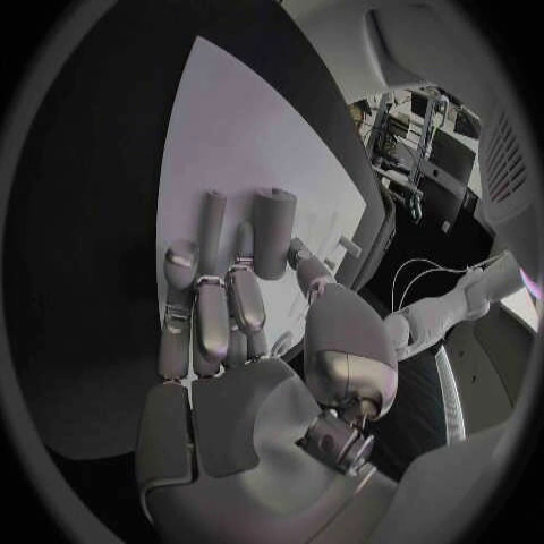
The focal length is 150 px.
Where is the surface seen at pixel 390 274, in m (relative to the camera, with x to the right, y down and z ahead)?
(2.624, 0.068, 2.645)

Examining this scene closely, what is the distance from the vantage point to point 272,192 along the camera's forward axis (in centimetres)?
12.6

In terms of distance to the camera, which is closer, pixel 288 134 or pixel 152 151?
pixel 152 151

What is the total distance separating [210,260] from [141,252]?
53 millimetres

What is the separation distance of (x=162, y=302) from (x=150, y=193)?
0.234 ft

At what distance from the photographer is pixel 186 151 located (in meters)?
0.074

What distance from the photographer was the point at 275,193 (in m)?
0.123

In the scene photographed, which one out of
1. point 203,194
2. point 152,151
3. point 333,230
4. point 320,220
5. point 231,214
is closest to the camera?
point 152,151

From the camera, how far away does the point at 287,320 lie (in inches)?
11.55

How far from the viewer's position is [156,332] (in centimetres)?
12.4

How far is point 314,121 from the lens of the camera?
0.380 ft

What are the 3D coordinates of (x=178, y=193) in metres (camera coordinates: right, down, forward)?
(-0.057, -0.040, 0.084)

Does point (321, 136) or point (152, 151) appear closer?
point (152, 151)

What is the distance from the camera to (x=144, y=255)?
89 mm

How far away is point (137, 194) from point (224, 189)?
0.060m

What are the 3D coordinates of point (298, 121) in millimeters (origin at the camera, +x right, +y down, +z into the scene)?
(27, -104, 107)

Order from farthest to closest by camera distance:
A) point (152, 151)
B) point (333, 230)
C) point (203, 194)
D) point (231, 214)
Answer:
point (333, 230), point (231, 214), point (203, 194), point (152, 151)

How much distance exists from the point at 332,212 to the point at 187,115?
0.666 ft

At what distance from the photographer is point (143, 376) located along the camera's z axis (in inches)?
5.25

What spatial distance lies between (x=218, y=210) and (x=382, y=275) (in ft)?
12.189

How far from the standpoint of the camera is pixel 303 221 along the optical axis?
0.173 m

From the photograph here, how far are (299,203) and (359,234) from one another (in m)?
0.301

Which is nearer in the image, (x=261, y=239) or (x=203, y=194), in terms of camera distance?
(x=203, y=194)
